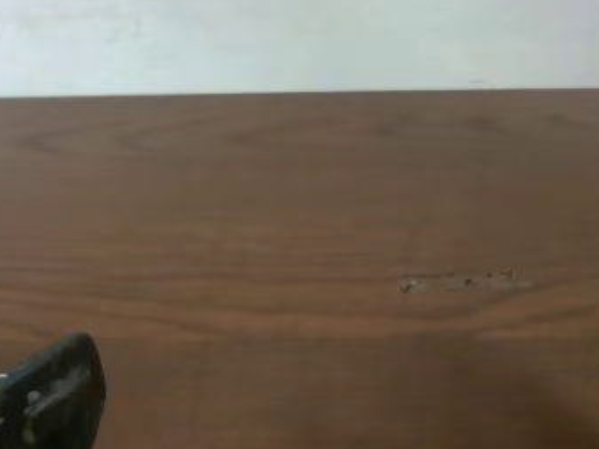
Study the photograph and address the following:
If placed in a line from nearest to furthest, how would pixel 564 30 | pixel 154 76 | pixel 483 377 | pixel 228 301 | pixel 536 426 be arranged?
pixel 536 426
pixel 483 377
pixel 228 301
pixel 564 30
pixel 154 76

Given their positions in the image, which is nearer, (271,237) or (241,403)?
(241,403)

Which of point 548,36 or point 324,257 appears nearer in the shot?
point 324,257

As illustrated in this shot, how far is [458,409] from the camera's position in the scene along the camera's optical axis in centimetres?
27.6

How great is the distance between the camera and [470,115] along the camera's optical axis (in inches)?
20.55

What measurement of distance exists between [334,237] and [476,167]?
141 millimetres

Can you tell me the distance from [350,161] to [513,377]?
24.0 centimetres

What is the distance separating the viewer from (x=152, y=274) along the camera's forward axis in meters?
0.386

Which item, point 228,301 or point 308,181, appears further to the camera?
point 308,181

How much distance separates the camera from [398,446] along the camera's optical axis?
26.6cm

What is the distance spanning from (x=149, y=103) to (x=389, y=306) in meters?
0.379

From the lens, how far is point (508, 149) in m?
0.467

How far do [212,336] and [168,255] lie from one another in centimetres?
8.6

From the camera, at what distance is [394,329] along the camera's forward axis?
1.058ft

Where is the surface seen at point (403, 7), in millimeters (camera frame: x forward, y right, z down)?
(529, 100, -208)

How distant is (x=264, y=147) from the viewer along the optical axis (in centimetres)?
50.9

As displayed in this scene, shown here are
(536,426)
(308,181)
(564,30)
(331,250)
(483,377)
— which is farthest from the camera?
(564,30)

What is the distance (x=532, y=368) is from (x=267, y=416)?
136 mm

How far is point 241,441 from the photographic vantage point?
11.01 inches

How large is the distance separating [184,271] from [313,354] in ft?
0.369

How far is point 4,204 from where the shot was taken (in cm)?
47.3

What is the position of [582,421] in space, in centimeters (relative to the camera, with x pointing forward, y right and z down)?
(26.1, 13.3, 9.3)

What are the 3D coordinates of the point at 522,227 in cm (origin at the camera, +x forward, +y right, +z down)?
(38.2, 15.4, 0.2)
